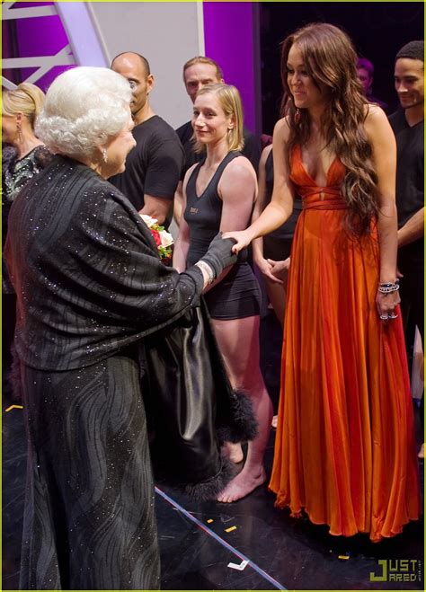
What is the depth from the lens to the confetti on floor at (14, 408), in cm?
454.7
